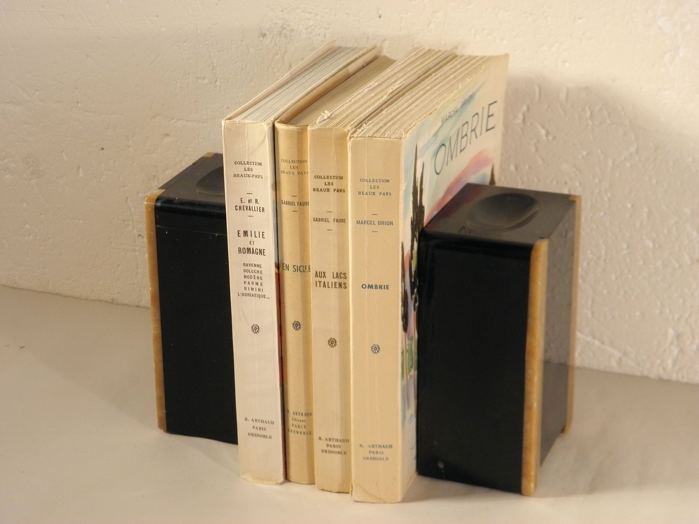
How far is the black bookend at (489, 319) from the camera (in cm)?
93.1
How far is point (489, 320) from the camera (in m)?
0.897
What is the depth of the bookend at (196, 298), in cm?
98.7
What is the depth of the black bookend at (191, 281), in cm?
98.7
